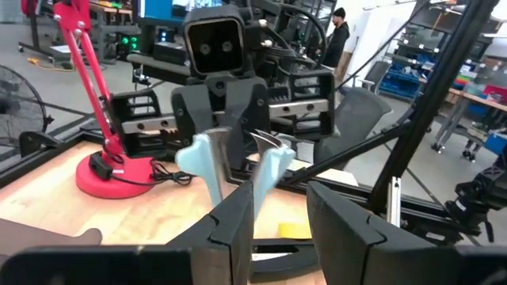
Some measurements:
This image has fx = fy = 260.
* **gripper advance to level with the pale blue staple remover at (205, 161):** 2.8 centimeters.
